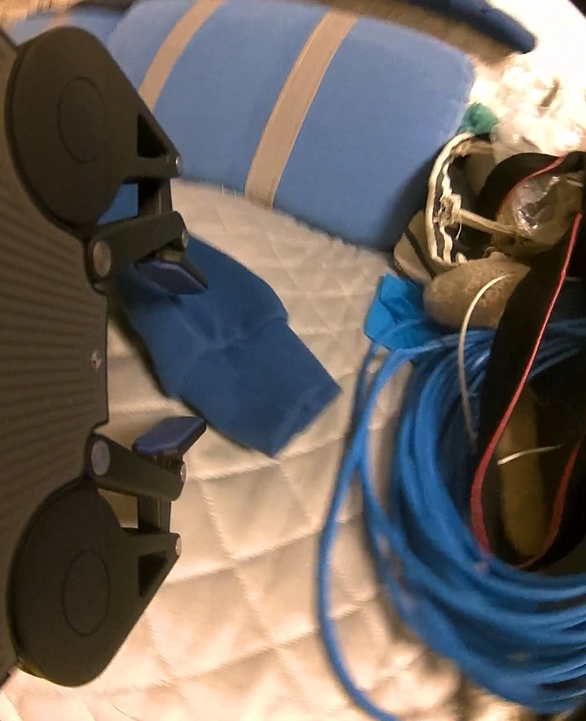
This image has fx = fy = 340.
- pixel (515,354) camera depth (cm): 18.6
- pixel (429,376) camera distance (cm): 23.8
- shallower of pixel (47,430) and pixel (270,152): pixel (47,430)
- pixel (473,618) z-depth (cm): 10.9
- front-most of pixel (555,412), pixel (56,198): pixel (56,198)
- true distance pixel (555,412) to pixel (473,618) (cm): 17.9
